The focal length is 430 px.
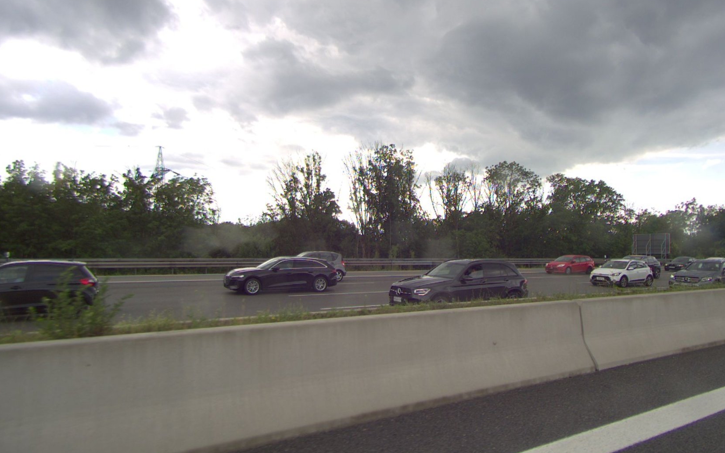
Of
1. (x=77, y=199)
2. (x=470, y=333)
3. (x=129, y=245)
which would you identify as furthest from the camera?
(x=129, y=245)

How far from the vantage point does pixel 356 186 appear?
236 feet

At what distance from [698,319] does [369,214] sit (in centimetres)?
6996

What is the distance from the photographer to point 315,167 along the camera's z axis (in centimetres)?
7006

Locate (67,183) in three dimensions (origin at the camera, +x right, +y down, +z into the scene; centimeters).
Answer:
(-3276, -458, 4843)

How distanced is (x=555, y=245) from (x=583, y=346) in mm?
78612

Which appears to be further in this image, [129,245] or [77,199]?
[129,245]

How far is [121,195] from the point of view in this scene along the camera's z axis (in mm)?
55026

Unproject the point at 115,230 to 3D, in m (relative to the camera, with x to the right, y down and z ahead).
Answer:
(-29.97, 0.47, 52.76)

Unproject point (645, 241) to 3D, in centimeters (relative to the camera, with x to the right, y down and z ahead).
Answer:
(3859, 202, 5846)

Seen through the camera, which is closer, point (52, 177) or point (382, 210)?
point (52, 177)

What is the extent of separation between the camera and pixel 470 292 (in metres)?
8.66

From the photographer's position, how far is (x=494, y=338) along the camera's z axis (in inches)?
181

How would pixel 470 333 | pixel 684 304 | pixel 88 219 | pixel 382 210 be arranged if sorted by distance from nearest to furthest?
pixel 470 333, pixel 684 304, pixel 88 219, pixel 382 210

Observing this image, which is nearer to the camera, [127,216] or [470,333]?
[470,333]

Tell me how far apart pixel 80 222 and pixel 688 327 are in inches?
2636

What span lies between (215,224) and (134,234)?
783 inches

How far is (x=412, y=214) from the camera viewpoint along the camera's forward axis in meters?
73.8

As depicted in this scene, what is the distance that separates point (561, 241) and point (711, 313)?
76.1 m

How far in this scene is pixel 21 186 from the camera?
46076 millimetres

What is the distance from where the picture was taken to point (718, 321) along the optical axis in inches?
278

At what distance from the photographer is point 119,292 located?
3223 millimetres

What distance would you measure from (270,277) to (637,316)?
13811 millimetres
